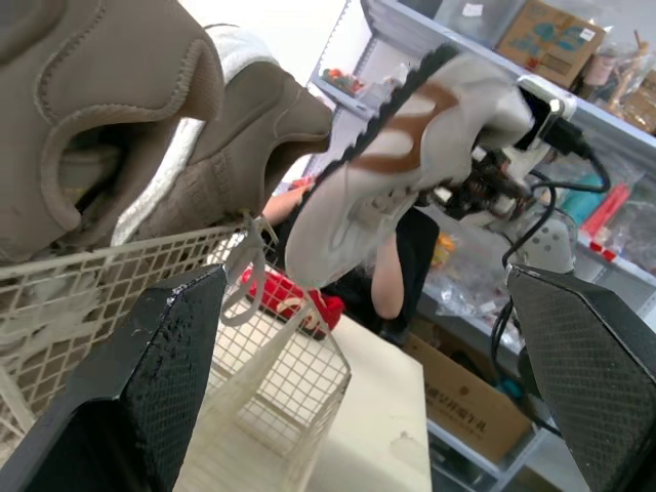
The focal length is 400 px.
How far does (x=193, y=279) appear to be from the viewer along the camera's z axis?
0.08 m

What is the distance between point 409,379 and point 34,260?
646 millimetres

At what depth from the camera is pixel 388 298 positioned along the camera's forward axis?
113.5cm

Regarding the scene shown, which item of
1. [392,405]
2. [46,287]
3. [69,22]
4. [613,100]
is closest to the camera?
[69,22]

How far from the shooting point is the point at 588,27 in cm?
125.8

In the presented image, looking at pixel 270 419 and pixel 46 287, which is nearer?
pixel 46 287

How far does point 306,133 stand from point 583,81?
148.5 centimetres

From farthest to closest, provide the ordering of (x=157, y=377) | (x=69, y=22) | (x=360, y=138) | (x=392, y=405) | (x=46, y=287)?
(x=392, y=405), (x=360, y=138), (x=46, y=287), (x=69, y=22), (x=157, y=377)

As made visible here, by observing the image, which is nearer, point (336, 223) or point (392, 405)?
point (336, 223)

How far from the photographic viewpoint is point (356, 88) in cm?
164.1

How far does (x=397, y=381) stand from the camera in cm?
66.5

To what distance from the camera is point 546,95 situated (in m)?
0.28

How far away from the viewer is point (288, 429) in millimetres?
404

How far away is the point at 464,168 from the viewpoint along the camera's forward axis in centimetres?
23.7

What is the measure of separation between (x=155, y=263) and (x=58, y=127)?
13.3 centimetres

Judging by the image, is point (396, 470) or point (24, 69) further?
point (396, 470)

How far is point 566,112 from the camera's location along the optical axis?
277 mm

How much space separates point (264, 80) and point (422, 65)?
104mm

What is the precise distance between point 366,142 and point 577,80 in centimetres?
151.1

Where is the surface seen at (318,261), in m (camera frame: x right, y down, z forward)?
(-0.006, 0.009, 0.238)

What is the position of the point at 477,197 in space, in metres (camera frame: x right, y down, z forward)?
(0.113, -0.037, 0.307)

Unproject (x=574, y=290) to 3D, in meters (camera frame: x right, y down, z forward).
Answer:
(0.046, 0.008, 0.075)

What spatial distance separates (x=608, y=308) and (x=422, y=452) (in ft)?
1.74
